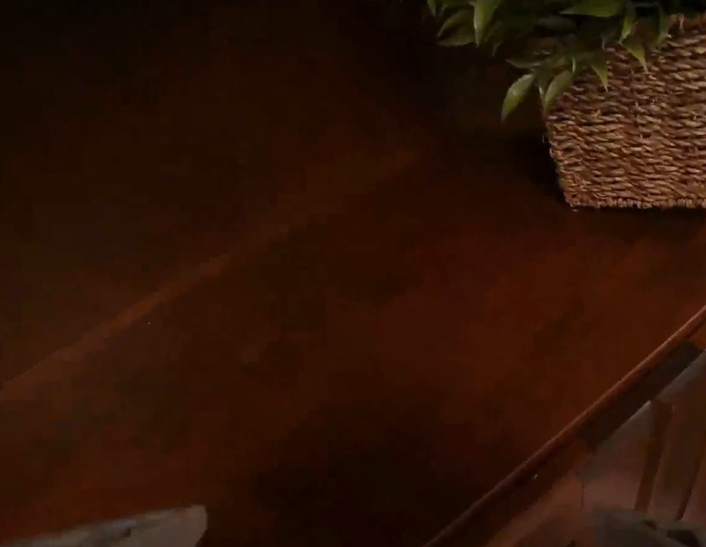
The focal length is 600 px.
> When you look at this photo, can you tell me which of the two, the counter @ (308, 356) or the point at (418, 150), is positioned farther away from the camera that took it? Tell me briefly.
The point at (418, 150), by depth.
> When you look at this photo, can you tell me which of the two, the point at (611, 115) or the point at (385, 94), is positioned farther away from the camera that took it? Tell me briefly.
The point at (385, 94), by depth.
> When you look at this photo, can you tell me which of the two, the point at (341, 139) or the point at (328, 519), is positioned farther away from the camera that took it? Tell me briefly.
The point at (341, 139), by depth.
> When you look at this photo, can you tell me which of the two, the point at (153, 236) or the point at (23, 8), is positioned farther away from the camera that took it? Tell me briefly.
The point at (153, 236), by depth.
